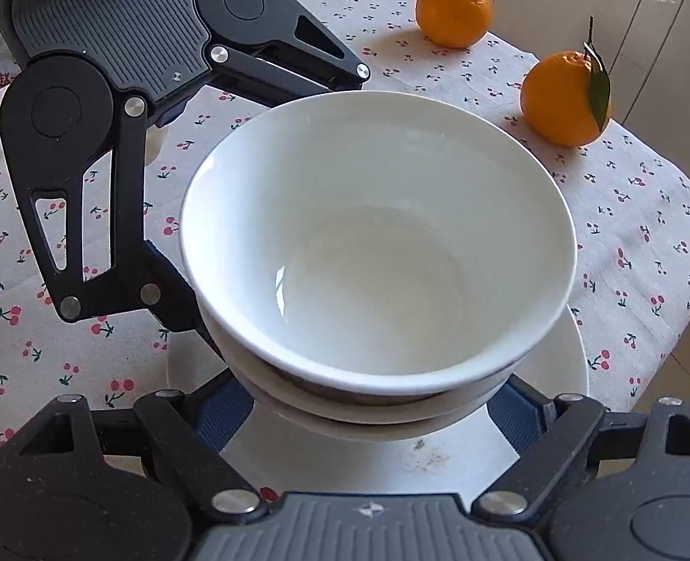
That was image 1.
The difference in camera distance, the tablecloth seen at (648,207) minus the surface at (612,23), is -44.2 centimeters.
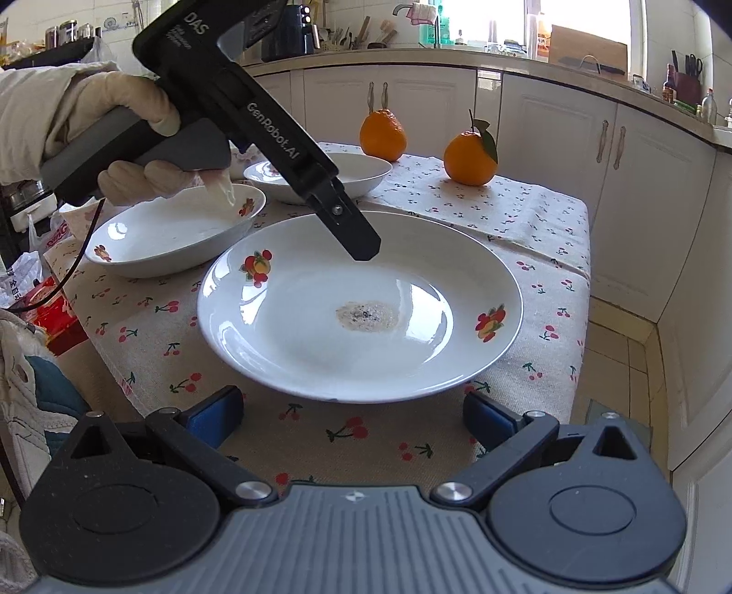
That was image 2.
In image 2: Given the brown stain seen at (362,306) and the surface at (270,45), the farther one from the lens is the surface at (270,45).
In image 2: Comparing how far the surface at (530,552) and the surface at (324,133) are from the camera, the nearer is the surface at (530,552).
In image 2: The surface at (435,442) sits 13.8 centimeters from the camera.
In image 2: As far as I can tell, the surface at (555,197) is 44.6 centimeters from the camera.
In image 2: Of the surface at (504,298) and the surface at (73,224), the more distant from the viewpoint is the surface at (73,224).
